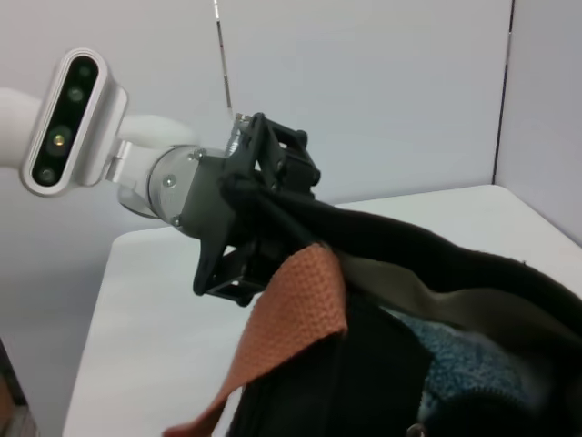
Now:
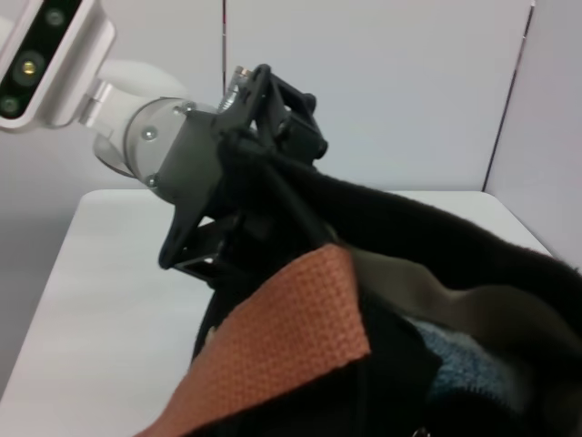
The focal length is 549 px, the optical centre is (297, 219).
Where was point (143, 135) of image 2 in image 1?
[164, 183]
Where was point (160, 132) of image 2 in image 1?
[178, 178]
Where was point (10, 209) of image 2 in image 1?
[49, 261]
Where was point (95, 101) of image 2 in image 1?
[118, 159]
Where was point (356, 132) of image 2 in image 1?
[361, 145]
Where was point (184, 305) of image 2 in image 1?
[219, 329]
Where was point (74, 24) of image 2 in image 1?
[93, 95]
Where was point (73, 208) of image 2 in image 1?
[106, 252]
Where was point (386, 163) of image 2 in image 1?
[395, 170]
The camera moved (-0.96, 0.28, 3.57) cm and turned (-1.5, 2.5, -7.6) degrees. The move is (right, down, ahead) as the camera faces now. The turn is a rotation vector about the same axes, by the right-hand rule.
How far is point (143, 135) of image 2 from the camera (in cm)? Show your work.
Same point in image 1: (164, 183)
Lens distortion: small
With the camera's turn undone = (164, 183) rotated by (1.5, -2.5, 7.6) degrees = (145, 149)
Disparity in y = 149 - 135 = 14 px
Pixels from centre = 149 - 219 = -70 px
Depth = (focal length × move down - pixels from centre × move ahead) / disparity = (549 × 0.28 - (-70) × 3.57) / 14 = (153.72 - (-249.9)) / 14 = 403.62 / 14 = 28.8 cm
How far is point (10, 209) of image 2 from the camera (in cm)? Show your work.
Same point in image 1: (49, 261)
Lens distortion: small
With the camera's turn undone = (49, 261) rotated by (1.5, -2.5, 7.6) degrees = (17, 212)
Disparity in x = 17 - 10 = 7 px, too small to triangulate
Depth by eye ≈ 76.6 cm
